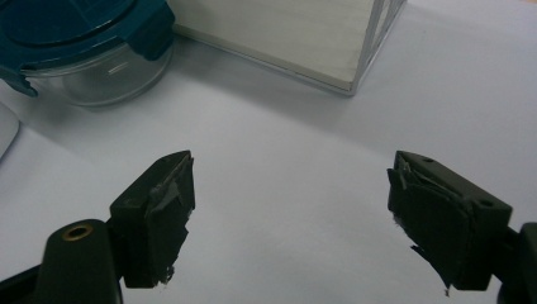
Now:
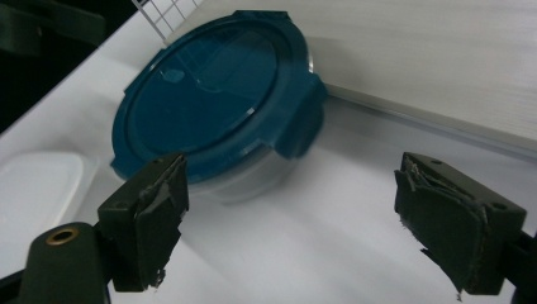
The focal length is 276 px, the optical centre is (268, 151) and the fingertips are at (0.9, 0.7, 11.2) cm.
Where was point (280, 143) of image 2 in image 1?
[133, 40]
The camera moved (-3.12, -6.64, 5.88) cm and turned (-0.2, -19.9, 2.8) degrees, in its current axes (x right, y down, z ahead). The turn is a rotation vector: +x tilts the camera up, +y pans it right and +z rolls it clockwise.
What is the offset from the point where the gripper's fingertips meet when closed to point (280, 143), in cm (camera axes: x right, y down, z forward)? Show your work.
In image 1: (133, 40)
Lens distortion: small
Without the rotation = (133, 40) rotated by (0.2, 19.9, -2.8) degrees = (233, 54)
Disparity in y = 54 - 143 = -89 px
Pixels from centre = 54 - 151 = -97 px
Depth = (focal length × move down - pixels from centre × move ahead) / disparity = (276 × (-6.64) - (-97) × 5.88) / (-89) = (-1832.64 - (-570.36)) / (-89) = -1262.28 / (-89) = 14.2 cm
Right of the camera = (x - centre x) × depth / focal length = (280 - 268) × 14.2 / 276 = 0.6 cm
Down from the camera = (y - centre y) × depth / focal length = (143 - 151) × 14.2 / 276 = -0.4 cm
Offset = (right, down, depth) - fingertips = (0.6, -0.4, 14.2) - (0.9, 0.7, 11.2) = (-0.3, -1.1, 3.0) cm
If I closed now, would that point be between the fingertips? no
